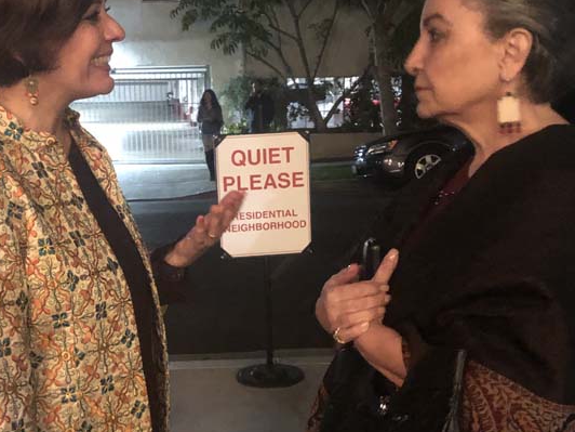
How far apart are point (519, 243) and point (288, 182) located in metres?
3.37

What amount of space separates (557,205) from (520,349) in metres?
0.25

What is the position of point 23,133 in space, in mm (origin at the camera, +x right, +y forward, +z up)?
(-566, 1900, 176)

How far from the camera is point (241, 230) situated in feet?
16.1

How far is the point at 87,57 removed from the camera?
196 centimetres

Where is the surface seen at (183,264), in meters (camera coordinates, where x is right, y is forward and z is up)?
(-0.29, 2.50, -0.14)

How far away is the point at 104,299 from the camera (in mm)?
1889

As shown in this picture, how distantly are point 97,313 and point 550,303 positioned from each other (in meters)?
0.91

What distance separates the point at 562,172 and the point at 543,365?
336mm

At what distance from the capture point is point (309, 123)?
71.8 feet

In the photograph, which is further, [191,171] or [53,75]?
[191,171]

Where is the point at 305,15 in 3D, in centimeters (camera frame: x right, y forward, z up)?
(40, 2122, 466)

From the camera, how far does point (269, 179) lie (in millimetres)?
4864

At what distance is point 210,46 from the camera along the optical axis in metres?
21.2

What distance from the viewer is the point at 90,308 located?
186cm

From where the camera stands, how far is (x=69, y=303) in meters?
1.82

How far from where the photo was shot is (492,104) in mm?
1810

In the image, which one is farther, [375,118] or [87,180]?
[375,118]

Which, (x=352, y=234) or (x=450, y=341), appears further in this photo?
(x=352, y=234)

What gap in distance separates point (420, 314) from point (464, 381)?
16 cm

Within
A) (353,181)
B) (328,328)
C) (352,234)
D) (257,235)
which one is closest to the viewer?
(328,328)

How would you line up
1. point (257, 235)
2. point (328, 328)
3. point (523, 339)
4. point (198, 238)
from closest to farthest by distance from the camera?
point (523, 339) < point (328, 328) < point (198, 238) < point (257, 235)

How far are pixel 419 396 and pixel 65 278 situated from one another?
2.44ft
